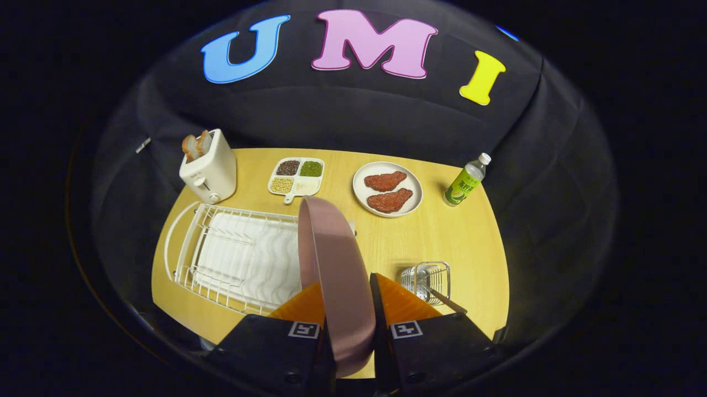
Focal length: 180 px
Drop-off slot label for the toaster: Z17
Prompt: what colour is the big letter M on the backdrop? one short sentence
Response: The letter M is pink.

Prompt: Checking: how far is the dish rack seen at (232, 253) from my camera right now?
Response: Looks like 338 millimetres.

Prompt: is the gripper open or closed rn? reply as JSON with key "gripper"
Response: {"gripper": "closed"}

Prompt: Of the spot at (499, 272) and the spot at (304, 99), which has the smaller depth?
Response: The spot at (499, 272), I think.

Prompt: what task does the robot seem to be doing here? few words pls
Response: putting a dish in the rack

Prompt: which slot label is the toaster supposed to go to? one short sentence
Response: The toaster should go to slot Z17.

